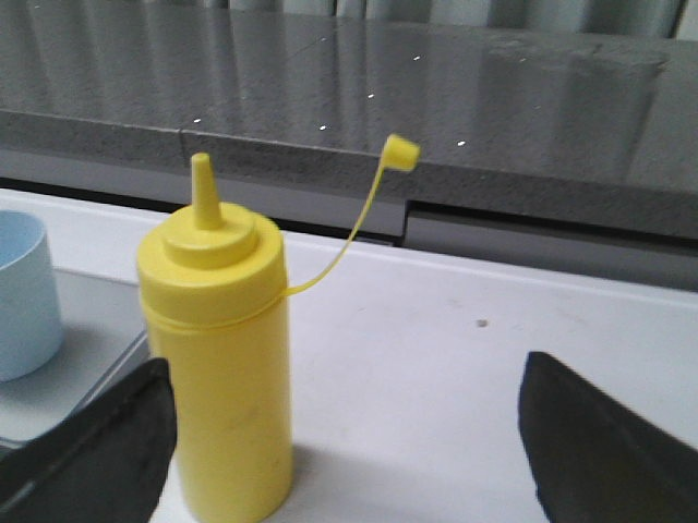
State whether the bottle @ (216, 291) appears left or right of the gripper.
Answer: The answer is left.
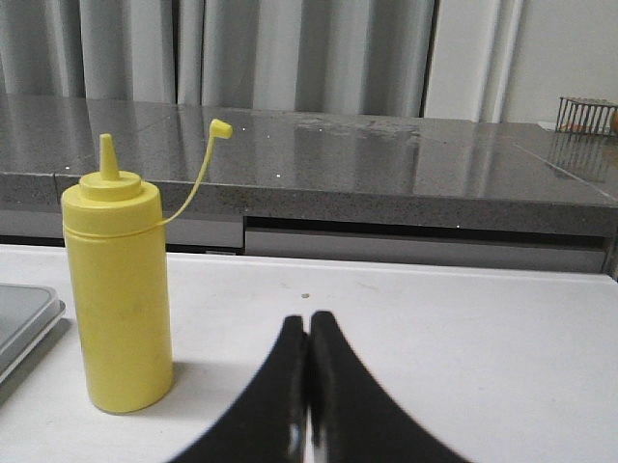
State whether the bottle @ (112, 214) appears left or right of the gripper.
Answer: The answer is left.
